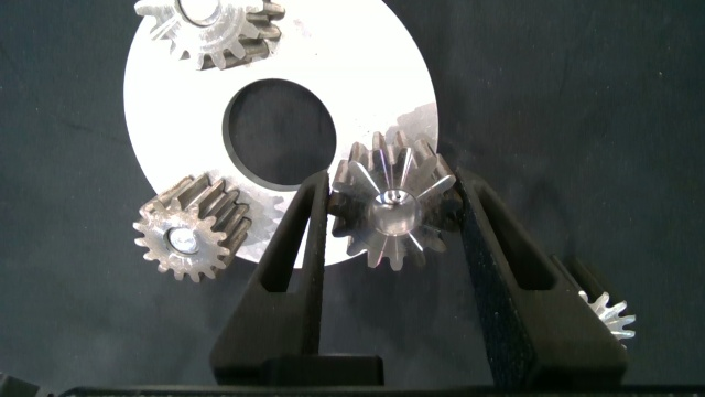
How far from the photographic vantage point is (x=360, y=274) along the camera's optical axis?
0.633ft

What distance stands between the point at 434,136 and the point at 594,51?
7.0 cm

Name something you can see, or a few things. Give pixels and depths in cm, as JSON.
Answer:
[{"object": "star-toothed silver larger gear", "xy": [393, 212], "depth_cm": 10.7}]

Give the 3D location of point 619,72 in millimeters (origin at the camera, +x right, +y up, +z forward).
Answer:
(106, 51, 143)

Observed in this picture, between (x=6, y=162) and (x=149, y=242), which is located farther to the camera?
(x=6, y=162)

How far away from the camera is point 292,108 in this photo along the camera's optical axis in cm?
15.6

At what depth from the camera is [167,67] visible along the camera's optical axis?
0.148 meters

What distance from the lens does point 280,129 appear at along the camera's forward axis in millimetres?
161

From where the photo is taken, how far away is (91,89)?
15.9 centimetres

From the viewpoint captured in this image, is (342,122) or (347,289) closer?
(342,122)

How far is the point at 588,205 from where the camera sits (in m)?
0.168

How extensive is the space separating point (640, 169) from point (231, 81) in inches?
7.21

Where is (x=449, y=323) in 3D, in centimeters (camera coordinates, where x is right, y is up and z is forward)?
(5.3, -7.1, 20.3)

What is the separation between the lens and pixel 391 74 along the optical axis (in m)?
0.144

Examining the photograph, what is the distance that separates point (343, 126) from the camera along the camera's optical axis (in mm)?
154

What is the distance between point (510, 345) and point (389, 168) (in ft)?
0.183

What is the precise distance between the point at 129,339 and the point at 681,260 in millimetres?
316
